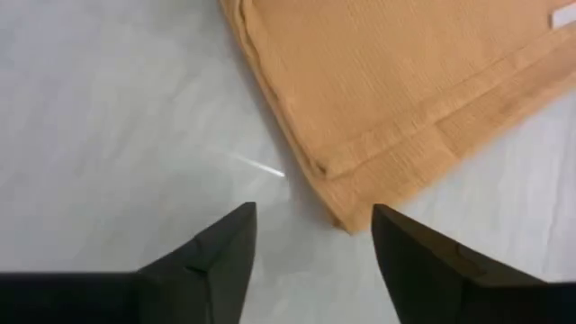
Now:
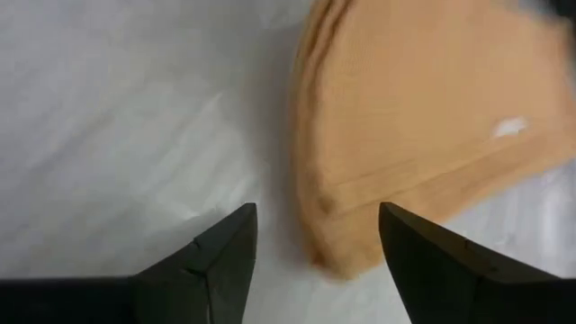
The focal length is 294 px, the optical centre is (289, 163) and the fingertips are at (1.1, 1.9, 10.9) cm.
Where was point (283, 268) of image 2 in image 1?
[301, 224]
